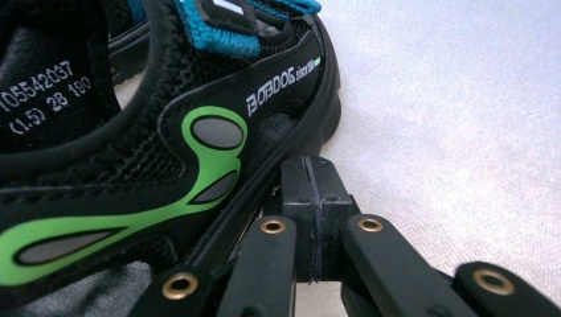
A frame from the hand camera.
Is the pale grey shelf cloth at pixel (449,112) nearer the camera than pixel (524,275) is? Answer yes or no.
no
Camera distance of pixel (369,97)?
0.13 m
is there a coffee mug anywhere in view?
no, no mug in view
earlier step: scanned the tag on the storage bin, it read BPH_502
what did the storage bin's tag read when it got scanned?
the bin's tag read BPH_502.
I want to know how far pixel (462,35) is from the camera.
0.14 m
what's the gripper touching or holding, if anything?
looks like the side of the black shoe
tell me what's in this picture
a black sports shoe with green and blue details sits on a pale fabric surface, with a black gripper's fingers right up by its side.
